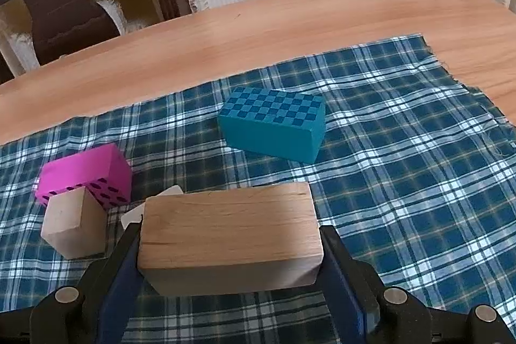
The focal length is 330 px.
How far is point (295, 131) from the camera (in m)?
0.179
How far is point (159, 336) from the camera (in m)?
0.138
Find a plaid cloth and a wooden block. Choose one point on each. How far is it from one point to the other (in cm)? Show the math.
Plaid cloth: at (432, 190), depth: about 15.6 cm
Wooden block: at (233, 241), depth: about 10.2 cm
Difference across the image: about 11.1 cm
Depth difference = 15.6 - 10.2 = 5.4 cm
Total distance = sqrt(difference across the image^2 + depth difference^2) = sqrt(11.1^2 + 5.4^2) = 12.3 cm
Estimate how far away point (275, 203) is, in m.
0.111
